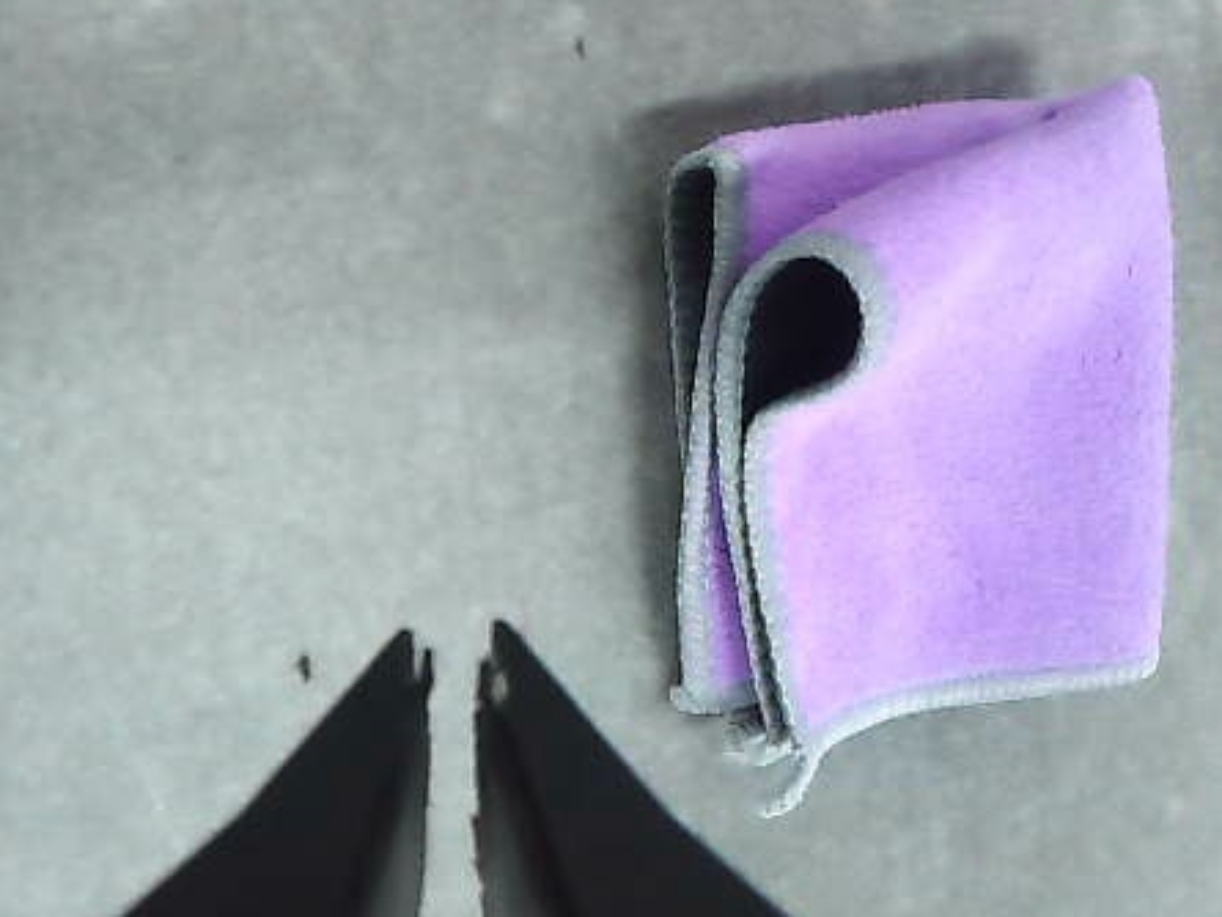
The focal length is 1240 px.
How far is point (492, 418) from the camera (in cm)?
23.7
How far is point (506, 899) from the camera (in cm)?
9.8
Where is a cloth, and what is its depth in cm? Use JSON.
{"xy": [924, 295], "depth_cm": 25.1}
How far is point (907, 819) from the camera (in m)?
0.291
